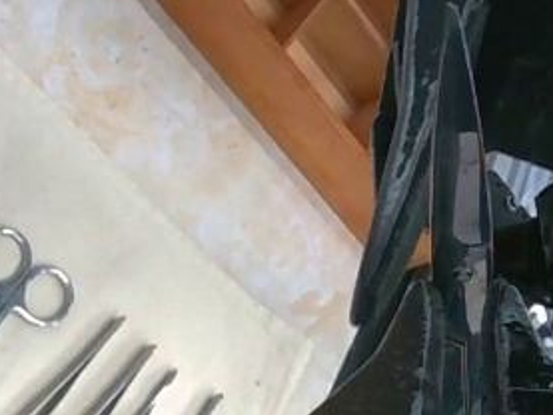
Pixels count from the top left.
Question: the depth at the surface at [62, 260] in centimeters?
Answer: approximately 44.0 centimeters

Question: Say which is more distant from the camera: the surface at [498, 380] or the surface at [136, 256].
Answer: the surface at [136, 256]

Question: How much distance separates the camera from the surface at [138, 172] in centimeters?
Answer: approximately 48.9 centimeters

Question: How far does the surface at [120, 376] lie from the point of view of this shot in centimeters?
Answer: approximately 44.2 centimeters

